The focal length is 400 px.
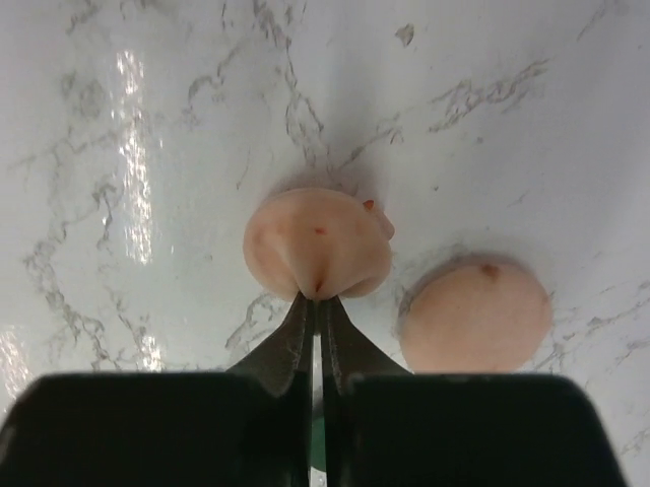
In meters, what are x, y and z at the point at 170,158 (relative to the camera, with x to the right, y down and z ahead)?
(-0.049, -0.027, 0.126)

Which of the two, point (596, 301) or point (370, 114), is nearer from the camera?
point (370, 114)

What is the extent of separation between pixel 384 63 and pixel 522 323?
108 millimetres

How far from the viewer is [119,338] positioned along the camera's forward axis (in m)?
0.155

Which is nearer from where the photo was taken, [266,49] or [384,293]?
[266,49]

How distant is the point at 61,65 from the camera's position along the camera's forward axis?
112mm

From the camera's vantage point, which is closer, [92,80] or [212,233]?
[92,80]

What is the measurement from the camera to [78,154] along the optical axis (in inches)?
4.86

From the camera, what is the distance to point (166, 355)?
16.1cm

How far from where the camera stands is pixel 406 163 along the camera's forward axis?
13.3 centimetres

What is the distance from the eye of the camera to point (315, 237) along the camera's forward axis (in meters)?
0.125

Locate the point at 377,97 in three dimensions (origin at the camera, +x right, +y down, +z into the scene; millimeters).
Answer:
(17, -46, 123)

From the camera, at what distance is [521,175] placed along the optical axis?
138 millimetres

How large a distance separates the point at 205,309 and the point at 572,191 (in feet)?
0.469

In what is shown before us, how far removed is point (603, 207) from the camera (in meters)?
0.146

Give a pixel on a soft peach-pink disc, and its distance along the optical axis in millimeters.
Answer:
[317,244], 125 millimeters

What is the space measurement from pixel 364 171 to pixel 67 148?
0.309 ft
